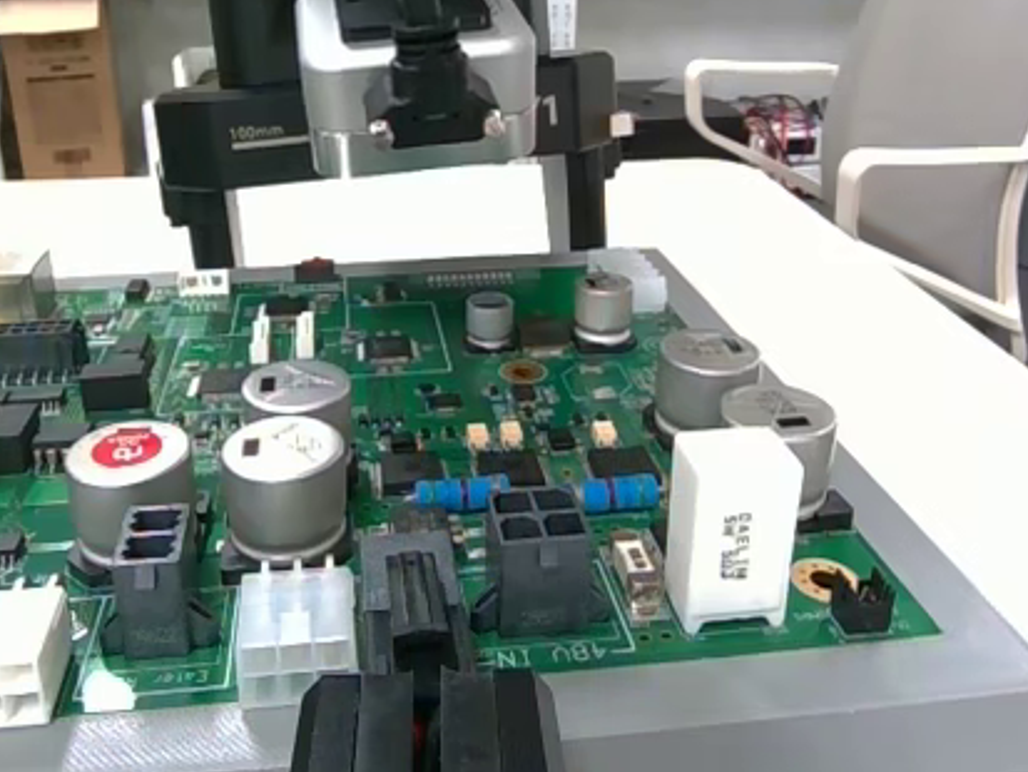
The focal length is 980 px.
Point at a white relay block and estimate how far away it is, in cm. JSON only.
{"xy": [733, 526], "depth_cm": 13.5}
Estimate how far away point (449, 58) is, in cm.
16.6
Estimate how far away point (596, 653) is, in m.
0.14
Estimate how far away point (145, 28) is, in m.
2.58
